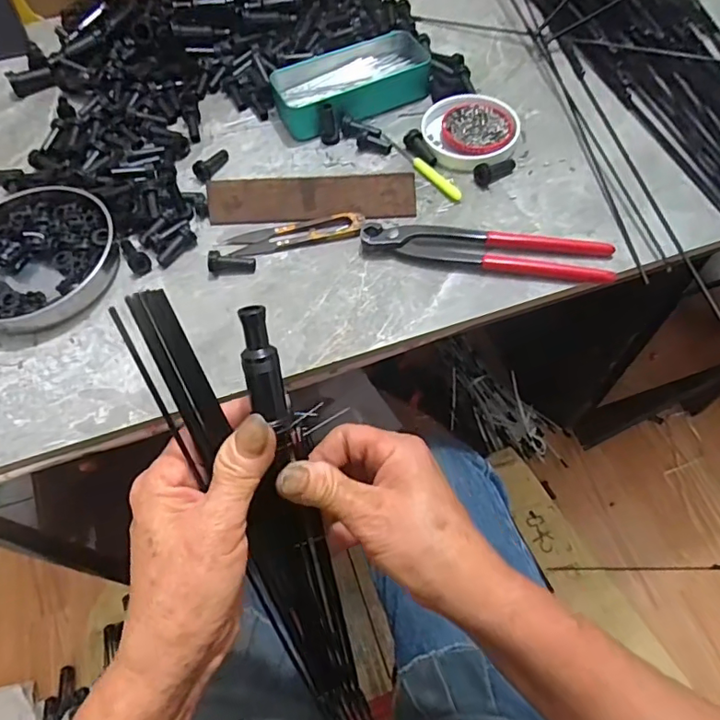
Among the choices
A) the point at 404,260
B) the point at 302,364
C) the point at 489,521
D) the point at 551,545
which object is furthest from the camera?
the point at 551,545

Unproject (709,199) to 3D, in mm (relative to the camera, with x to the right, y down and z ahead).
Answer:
(301, -139, 462)

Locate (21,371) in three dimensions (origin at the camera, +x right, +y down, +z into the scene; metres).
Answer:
(-0.265, 0.009, 0.420)

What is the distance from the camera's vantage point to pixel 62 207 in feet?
1.571

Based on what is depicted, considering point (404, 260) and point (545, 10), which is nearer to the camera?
point (404, 260)

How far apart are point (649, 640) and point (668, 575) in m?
0.131

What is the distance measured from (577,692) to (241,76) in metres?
0.608

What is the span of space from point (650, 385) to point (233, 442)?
3.824ft

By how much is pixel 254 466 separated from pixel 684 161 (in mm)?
476

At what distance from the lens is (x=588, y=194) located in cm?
47.3

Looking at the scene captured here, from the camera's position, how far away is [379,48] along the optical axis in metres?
0.569

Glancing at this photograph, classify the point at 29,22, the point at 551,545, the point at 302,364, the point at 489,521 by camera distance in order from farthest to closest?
the point at 551,545
the point at 29,22
the point at 489,521
the point at 302,364

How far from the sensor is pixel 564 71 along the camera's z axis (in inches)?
21.99

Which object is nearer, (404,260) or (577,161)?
(404,260)

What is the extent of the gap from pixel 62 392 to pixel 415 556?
304 mm

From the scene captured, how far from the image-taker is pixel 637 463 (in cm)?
117.4

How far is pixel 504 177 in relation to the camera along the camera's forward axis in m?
0.496

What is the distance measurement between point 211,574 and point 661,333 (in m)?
1.117

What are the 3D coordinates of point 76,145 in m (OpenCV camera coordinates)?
(-0.286, -0.217, 0.541)

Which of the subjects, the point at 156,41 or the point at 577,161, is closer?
the point at 577,161

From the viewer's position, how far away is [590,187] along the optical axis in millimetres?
477

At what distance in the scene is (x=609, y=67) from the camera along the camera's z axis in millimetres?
565

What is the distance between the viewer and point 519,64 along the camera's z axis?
0.584 m
